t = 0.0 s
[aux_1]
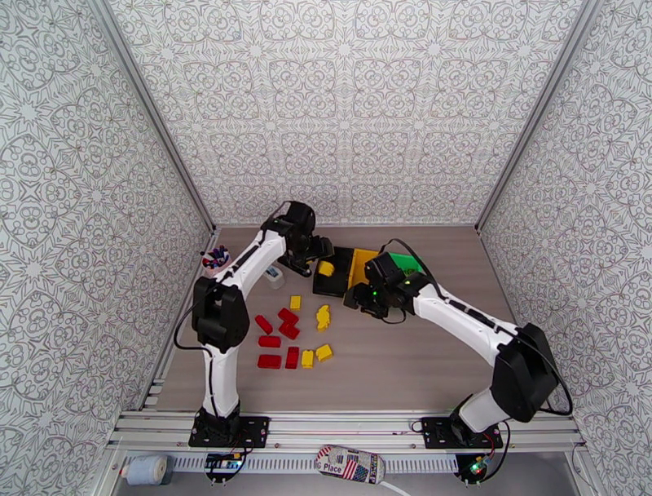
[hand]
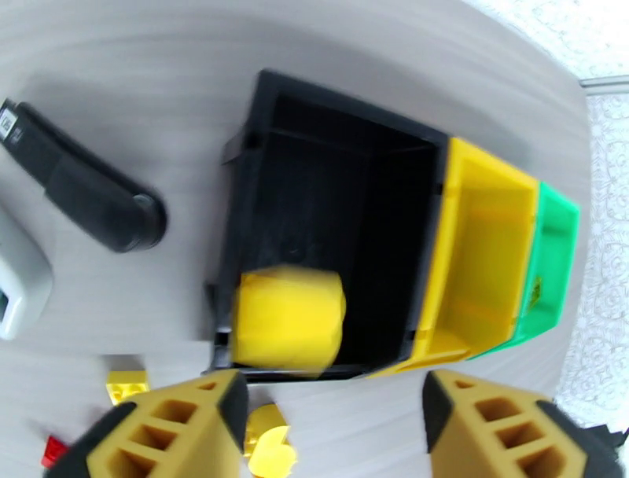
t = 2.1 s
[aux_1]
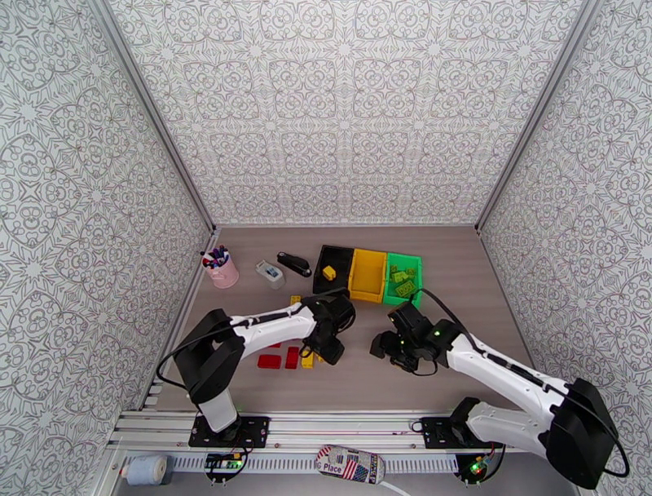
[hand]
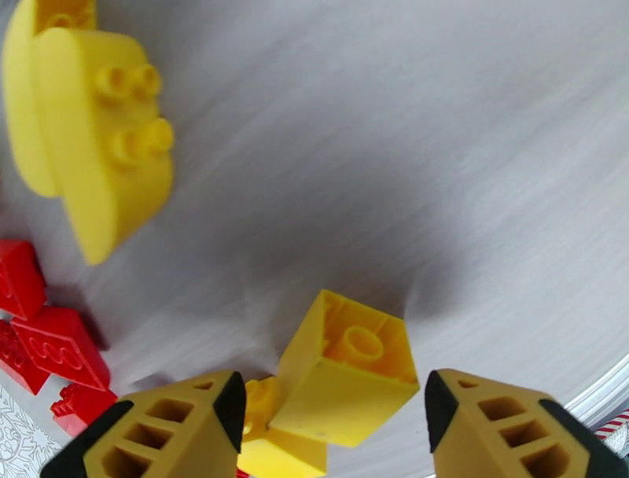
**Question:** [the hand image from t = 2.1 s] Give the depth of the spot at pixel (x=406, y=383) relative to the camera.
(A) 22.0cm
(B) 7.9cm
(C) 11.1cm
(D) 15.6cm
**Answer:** (B) 7.9cm

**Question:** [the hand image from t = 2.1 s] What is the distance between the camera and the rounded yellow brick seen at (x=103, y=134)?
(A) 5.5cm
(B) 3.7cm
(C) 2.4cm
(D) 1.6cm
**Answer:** (A) 5.5cm

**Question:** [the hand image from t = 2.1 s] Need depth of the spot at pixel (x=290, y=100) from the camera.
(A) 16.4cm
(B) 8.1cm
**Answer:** (B) 8.1cm

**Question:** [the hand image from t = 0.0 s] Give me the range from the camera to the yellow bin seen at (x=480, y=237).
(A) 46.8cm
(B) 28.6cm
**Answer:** (B) 28.6cm

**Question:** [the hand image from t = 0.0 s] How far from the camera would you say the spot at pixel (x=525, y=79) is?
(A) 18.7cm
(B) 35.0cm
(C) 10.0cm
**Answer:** (B) 35.0cm

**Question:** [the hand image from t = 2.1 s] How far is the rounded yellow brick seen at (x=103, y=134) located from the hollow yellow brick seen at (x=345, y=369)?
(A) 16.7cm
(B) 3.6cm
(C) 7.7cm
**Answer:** (C) 7.7cm

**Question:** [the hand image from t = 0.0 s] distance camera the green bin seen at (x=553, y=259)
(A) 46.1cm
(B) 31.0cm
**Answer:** (B) 31.0cm

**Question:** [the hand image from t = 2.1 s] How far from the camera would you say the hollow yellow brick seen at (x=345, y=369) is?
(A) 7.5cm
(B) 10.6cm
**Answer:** (A) 7.5cm

